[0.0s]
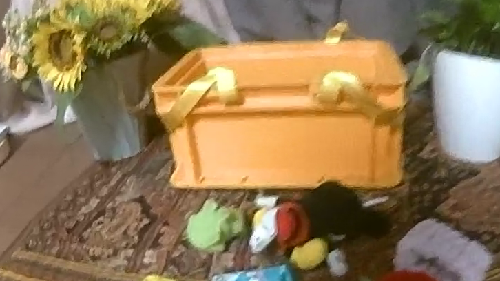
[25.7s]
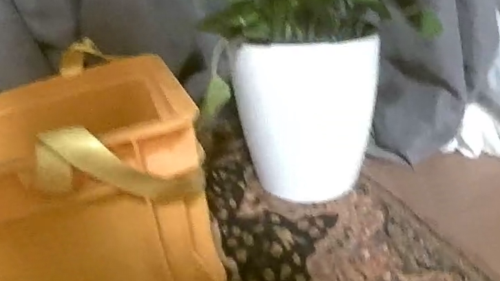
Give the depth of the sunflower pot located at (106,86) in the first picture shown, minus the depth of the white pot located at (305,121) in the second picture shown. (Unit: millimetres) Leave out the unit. 212
